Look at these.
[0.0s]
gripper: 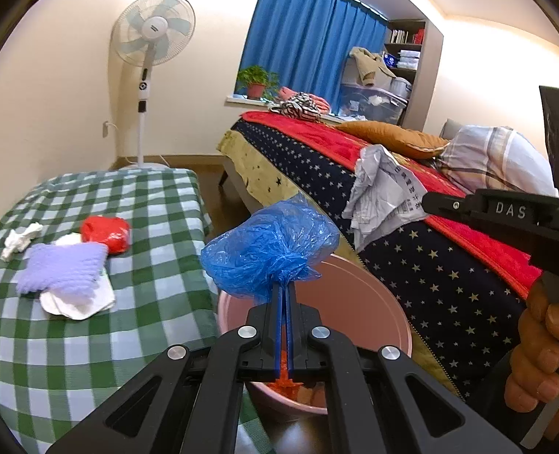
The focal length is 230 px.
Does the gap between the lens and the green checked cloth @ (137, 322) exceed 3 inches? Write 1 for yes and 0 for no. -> 1
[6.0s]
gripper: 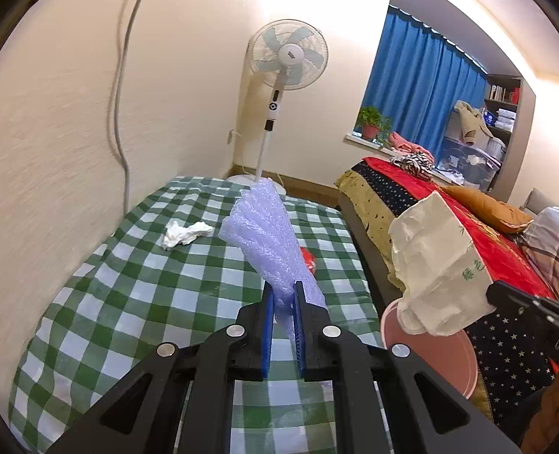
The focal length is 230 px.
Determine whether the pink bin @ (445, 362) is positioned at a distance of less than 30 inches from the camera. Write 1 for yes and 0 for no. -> 1
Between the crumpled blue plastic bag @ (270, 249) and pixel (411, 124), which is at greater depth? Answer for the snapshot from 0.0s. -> I think pixel (411, 124).
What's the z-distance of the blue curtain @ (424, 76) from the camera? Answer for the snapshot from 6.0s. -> Approximately 63.7 inches.
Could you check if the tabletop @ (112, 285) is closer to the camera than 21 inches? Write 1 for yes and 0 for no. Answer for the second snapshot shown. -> 1
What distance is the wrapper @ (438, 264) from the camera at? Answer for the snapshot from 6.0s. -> It's 6.6 inches away.
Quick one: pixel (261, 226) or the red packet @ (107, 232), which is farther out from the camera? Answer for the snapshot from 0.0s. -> Farther: the red packet @ (107, 232)
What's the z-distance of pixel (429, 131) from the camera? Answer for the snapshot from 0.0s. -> Roughly 82.9 inches from the viewpoint.
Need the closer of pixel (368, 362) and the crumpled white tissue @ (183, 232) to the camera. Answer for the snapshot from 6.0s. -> Pixel (368, 362).
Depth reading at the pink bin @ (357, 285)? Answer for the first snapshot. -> Estimated at 13.3 inches.
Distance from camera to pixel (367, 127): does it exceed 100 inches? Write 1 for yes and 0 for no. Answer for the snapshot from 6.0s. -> 0
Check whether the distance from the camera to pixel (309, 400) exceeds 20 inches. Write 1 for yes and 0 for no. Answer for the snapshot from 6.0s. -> 0
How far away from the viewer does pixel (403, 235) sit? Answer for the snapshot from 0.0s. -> Somewhere near 11.0 inches.
